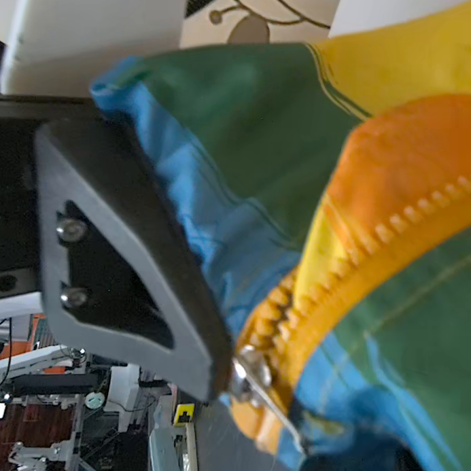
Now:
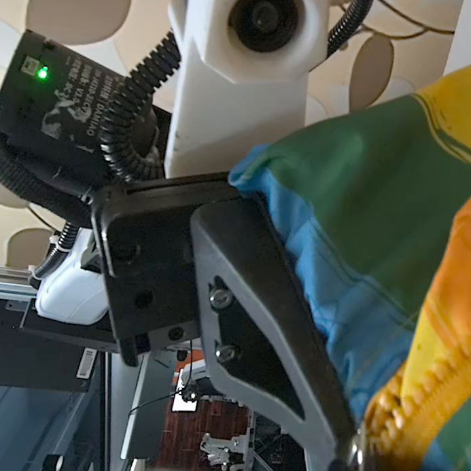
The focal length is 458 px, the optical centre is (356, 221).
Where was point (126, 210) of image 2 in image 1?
moved
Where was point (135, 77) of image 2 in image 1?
moved
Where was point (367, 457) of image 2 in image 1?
moved
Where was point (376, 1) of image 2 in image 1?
out of view
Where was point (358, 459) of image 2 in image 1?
moved
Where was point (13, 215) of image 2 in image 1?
out of view
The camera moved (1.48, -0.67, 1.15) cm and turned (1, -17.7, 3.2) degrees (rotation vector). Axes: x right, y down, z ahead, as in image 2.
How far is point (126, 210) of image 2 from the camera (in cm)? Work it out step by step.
Match in image 1: it moved, so can't triangulate
Depth: about 15.1 cm
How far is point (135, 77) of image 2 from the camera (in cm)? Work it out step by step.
Match in image 1: it moved, so can't triangulate
Depth: about 17.0 cm
